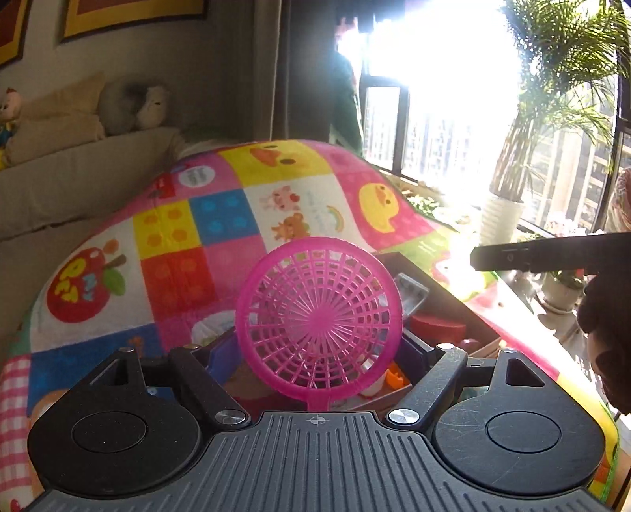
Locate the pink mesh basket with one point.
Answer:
[318, 321]

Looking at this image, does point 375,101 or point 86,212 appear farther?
point 375,101

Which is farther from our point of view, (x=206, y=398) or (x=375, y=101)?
(x=375, y=101)

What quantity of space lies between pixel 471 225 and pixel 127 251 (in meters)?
2.09

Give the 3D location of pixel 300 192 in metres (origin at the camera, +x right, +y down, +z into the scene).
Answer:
(-0.029, -0.127, 0.547)

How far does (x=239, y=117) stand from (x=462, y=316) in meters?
0.97

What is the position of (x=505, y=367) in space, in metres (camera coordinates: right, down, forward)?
(0.060, 0.034, 0.075)

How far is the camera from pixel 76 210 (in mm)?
818

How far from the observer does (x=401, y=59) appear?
226.0 cm

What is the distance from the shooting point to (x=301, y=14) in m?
0.82

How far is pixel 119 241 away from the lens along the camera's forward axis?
0.38 metres

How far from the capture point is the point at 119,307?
1.077ft

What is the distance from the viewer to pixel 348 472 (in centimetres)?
4.4

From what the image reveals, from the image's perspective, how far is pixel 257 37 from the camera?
661mm

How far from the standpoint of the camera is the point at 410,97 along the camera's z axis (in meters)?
2.41

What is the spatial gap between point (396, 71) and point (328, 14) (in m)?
1.90

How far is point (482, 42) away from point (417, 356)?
7.631 ft

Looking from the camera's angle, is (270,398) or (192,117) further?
(192,117)
